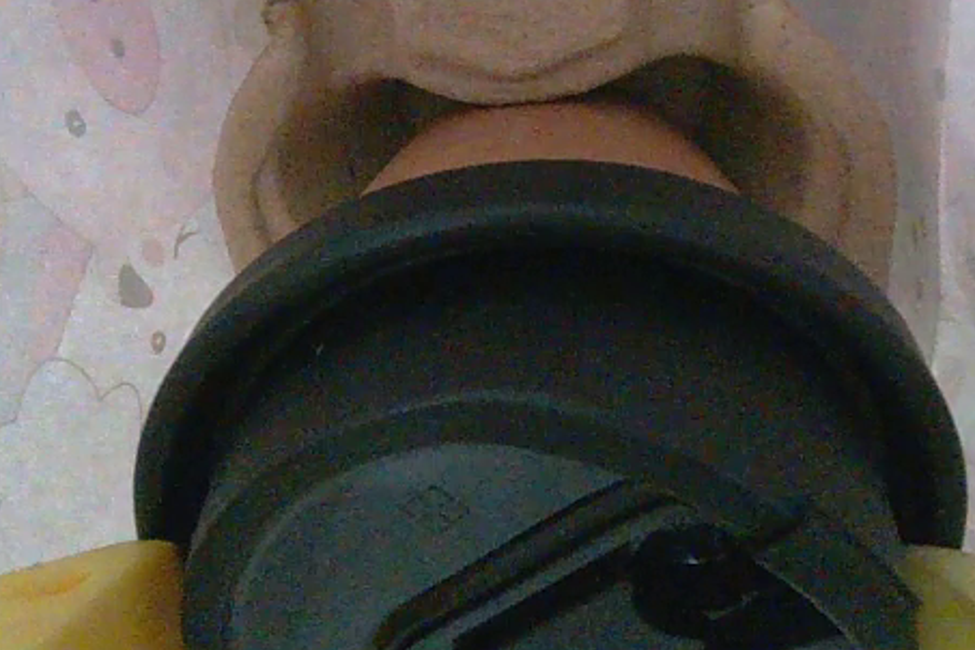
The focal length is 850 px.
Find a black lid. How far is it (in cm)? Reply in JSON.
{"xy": [543, 465], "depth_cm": 7.2}
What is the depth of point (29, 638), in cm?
6.9
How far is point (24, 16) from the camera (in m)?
0.165
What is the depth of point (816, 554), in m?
0.074
